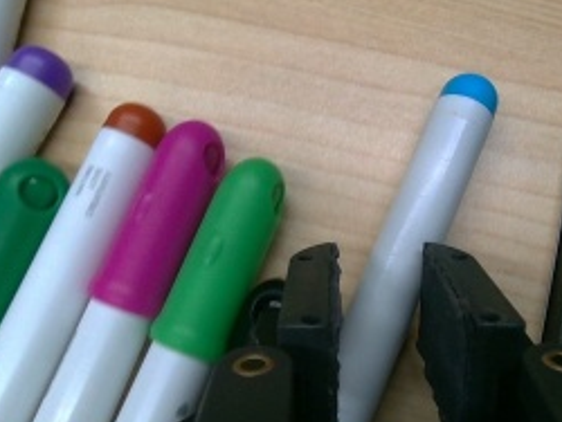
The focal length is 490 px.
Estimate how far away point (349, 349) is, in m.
0.094
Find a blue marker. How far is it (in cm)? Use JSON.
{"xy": [425, 205], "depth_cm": 9.7}
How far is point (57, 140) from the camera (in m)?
0.130
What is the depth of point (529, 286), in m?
0.122
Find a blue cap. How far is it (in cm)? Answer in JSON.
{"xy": [470, 86], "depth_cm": 10.3}
